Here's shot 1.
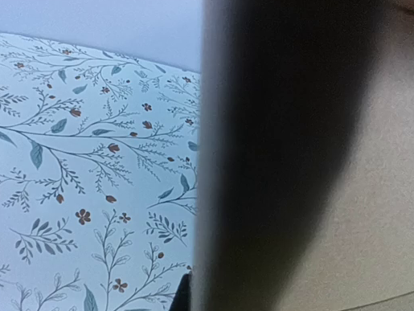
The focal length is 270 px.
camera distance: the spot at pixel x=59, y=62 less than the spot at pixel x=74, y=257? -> Nope.
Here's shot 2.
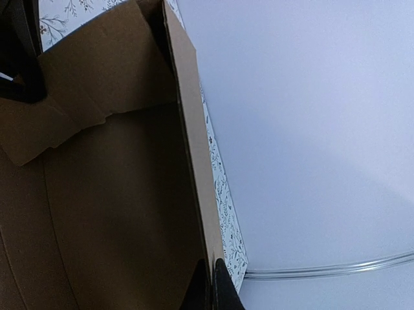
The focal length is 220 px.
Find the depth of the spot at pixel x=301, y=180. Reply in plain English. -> I'd say 0.595 m.
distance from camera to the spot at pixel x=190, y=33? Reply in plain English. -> 0.557 m from the camera.
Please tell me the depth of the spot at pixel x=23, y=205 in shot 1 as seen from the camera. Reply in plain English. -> Depth: 0.227 m.
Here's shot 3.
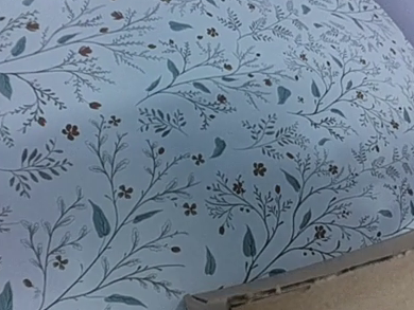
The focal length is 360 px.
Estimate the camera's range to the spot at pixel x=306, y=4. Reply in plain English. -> Maybe 0.584 m.
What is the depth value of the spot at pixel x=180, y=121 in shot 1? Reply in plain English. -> Looks like 0.437 m.
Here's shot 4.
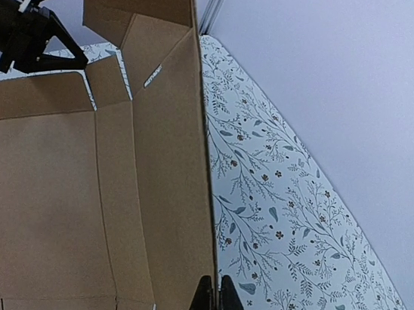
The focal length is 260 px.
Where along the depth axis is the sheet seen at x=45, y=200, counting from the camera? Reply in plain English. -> The sheet seen at x=45, y=200 sits about 0.286 m away.
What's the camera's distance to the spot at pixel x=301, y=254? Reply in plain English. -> Looks like 0.460 m.
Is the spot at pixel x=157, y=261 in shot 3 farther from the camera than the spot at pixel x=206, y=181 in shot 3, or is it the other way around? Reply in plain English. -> the spot at pixel x=206, y=181 in shot 3
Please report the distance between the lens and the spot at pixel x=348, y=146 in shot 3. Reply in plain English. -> That's 0.452 m.
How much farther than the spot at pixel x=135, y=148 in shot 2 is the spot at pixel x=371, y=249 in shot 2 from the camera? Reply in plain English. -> Approximately 0.414 m.
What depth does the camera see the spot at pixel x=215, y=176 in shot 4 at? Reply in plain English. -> The spot at pixel x=215, y=176 in shot 4 sits about 0.496 m away.
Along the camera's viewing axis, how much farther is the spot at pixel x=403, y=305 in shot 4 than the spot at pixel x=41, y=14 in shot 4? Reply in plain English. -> Looks like 0.276 m.
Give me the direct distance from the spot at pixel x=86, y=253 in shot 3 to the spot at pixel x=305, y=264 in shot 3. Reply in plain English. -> My estimate is 0.213 m.
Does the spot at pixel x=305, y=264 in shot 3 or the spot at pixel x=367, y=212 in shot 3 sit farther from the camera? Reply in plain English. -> The spot at pixel x=367, y=212 in shot 3 sits farther back.
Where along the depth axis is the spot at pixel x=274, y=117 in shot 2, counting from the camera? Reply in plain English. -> I'd say 0.565 m.
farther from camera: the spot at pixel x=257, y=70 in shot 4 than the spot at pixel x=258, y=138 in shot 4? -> Yep.
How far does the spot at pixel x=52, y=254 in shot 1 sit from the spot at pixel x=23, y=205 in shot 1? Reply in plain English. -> approx 0.057 m
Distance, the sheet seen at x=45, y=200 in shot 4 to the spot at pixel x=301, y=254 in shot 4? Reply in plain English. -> roughly 0.452 m
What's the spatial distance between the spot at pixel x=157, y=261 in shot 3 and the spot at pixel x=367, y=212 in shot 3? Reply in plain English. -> Roughly 0.264 m.
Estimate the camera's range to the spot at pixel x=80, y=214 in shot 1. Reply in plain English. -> Somewhere near 0.258 m.
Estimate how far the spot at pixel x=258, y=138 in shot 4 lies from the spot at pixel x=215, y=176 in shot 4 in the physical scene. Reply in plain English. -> Just about 0.163 m.
